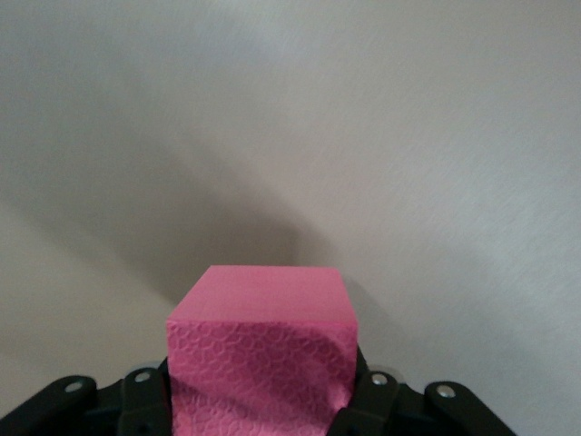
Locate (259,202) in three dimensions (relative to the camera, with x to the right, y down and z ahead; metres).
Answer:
(-0.019, -0.011, 0.193)

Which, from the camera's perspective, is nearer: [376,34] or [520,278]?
[376,34]

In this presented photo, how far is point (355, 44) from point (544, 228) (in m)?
0.136

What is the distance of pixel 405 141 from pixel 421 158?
1.2 centimetres

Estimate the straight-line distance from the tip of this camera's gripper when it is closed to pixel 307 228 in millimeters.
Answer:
68

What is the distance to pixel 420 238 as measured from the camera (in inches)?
7.48

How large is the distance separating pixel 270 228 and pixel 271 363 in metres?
0.098

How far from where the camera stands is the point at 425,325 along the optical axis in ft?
0.661

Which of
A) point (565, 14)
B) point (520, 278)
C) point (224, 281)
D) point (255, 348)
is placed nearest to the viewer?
point (255, 348)

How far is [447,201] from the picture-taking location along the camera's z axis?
0.604 ft

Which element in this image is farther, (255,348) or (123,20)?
(123,20)

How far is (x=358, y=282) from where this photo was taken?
19.9cm

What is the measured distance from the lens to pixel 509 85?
0.552 feet

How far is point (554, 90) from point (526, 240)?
0.075 m

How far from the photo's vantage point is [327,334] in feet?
0.351

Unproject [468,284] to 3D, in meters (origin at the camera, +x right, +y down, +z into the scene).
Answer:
(0.097, 0.035, 0.193)

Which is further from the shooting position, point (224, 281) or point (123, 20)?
point (123, 20)

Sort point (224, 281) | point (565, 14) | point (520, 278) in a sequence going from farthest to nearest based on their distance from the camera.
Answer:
1. point (520, 278)
2. point (565, 14)
3. point (224, 281)

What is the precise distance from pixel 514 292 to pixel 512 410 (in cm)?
7.6

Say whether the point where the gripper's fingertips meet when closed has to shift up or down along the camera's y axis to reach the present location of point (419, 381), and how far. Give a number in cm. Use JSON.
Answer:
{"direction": "down", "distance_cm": 3.3}

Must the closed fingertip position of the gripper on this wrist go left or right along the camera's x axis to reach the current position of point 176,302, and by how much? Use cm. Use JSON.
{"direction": "left", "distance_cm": 6.0}

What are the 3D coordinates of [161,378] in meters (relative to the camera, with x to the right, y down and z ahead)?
(-0.042, 0.050, 0.112)

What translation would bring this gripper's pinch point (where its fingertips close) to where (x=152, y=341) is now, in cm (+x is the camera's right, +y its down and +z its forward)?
(-7.9, 1.3, 5.6)

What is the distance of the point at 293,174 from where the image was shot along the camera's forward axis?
0.188 m

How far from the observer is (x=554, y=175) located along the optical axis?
0.176 m

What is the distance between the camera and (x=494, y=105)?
6.74 inches

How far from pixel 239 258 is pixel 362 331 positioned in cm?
8.4
